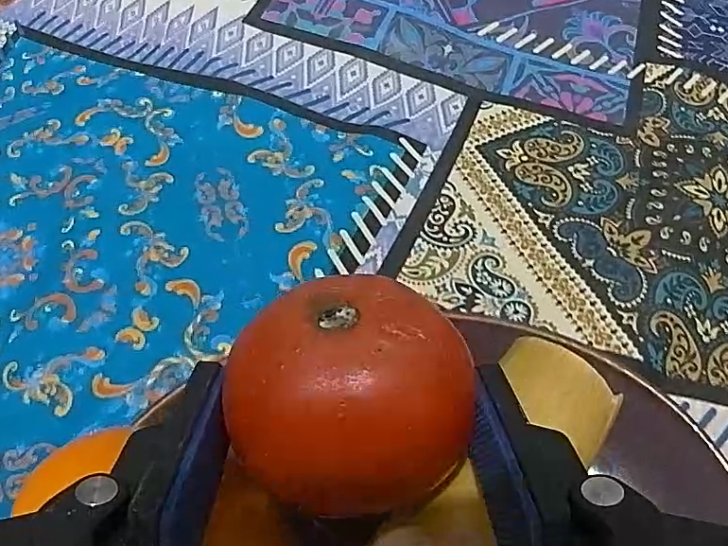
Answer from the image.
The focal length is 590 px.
How wide is the red-orange tomato-like fruit seen at (348, 382), for grasping purposes? A rough figure will do.
Maybe 5 cm.
Report the depth value at the red-orange tomato-like fruit seen at (348, 382). A rough figure will do.
The red-orange tomato-like fruit seen at (348, 382) sits about 10 cm away.
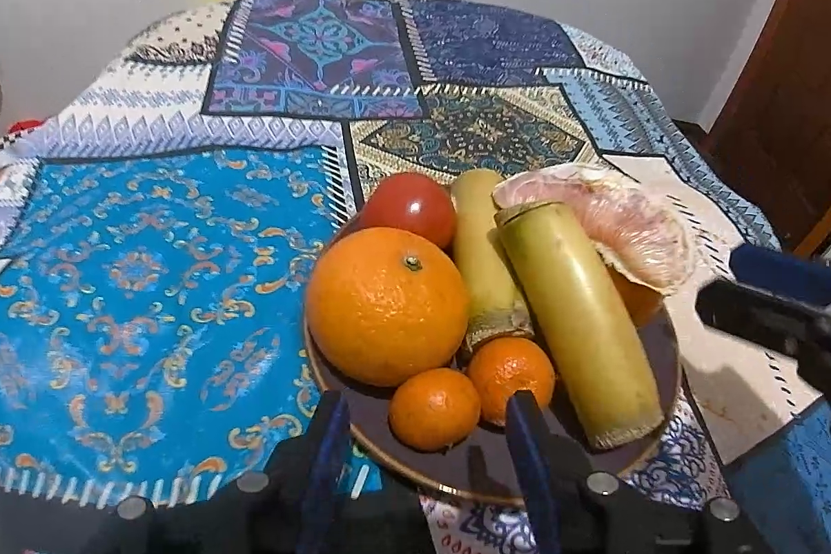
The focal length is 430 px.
How wide is the small orange mandarin seen at (434, 408), for grasping purposes? A rough figure will do.
Maybe 3 cm.
Report the depth value at the brown plate seen at (472, 470). A rough figure will do.
The brown plate seen at (472, 470) sits about 16 cm away.
